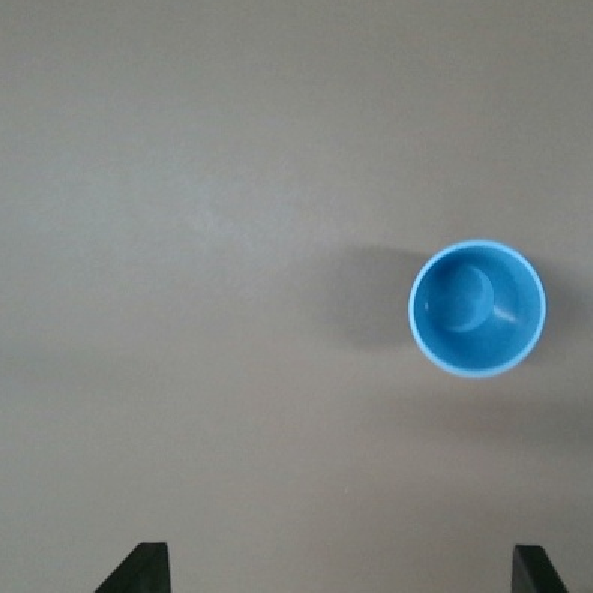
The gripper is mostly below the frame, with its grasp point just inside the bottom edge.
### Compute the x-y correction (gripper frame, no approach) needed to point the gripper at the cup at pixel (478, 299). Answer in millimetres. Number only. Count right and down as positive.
(88, -83)

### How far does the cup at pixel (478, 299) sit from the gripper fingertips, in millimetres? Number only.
320

